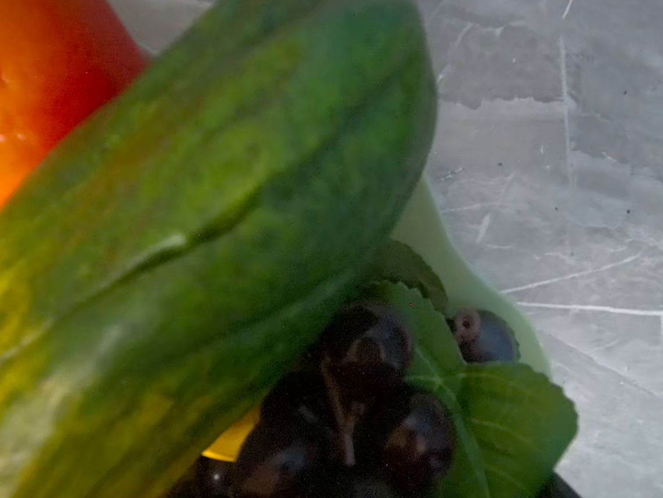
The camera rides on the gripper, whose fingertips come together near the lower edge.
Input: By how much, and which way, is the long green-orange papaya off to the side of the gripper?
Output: Should be 2.5 cm left.
